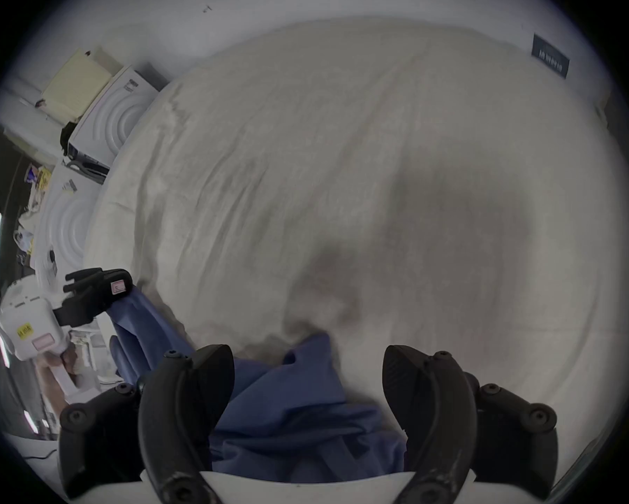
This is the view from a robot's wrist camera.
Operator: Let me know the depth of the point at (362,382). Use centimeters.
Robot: About 12 centimeters from the camera.
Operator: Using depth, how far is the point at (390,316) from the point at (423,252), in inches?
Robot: My estimate is 2 inches.
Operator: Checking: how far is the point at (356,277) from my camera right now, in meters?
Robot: Close to 0.14 meters.
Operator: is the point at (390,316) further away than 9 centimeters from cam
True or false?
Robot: True.
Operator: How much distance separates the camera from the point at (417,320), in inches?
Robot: Close to 5 inches.
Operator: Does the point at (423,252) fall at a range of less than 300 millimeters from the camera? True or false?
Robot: True.
